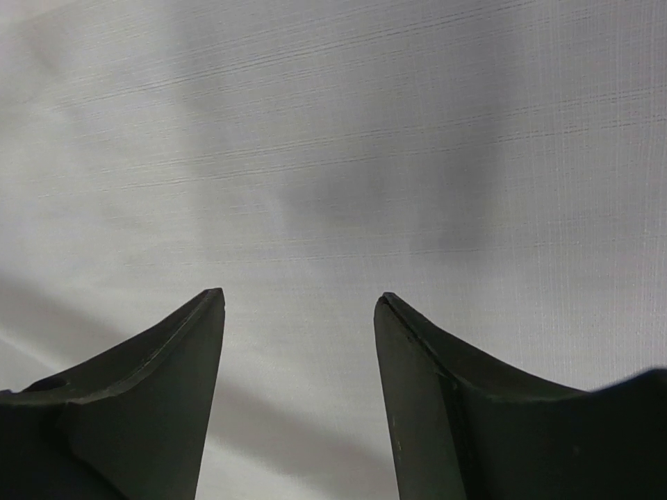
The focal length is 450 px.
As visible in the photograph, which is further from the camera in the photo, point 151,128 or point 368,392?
point 368,392

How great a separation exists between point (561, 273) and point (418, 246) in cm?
4.9

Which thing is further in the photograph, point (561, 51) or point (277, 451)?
point (277, 451)

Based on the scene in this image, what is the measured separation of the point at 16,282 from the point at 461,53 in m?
0.249

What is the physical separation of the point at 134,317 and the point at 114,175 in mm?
77

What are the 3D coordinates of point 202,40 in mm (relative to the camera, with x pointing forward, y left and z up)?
(154, 46, 74)

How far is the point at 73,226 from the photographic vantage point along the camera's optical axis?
0.207 meters

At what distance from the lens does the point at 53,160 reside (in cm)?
19.3

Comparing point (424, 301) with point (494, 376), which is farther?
point (424, 301)

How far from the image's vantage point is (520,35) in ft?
0.438

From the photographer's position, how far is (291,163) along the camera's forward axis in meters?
0.167

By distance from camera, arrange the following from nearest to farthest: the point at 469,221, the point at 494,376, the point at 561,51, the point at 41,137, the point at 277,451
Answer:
the point at 494,376 < the point at 561,51 < the point at 469,221 < the point at 41,137 < the point at 277,451

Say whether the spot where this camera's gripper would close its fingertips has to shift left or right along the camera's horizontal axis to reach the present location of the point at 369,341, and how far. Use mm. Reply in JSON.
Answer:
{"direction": "right", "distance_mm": 28}

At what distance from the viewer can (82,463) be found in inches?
2.19

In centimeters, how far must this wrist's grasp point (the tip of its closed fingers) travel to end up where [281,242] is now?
4.1

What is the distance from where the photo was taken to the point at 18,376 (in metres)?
0.277

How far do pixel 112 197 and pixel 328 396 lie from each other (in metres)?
0.137

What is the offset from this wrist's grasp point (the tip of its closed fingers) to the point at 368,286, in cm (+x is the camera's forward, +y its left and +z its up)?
(3.4, -2.6, 0.2)

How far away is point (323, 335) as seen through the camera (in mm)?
199

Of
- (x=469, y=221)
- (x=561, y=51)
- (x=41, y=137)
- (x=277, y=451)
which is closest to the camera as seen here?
(x=561, y=51)

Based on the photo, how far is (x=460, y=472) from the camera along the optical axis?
6.9cm

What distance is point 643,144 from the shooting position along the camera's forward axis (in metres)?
0.139

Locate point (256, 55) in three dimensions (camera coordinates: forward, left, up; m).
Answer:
(0.153, 0.027, 0.067)

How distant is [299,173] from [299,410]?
0.124 m

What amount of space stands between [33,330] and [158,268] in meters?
0.112

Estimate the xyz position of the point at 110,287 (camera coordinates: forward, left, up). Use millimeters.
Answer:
(219, 113, -19)

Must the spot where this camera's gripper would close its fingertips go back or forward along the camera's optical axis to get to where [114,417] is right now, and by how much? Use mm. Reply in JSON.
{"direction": "back", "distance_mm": 86}
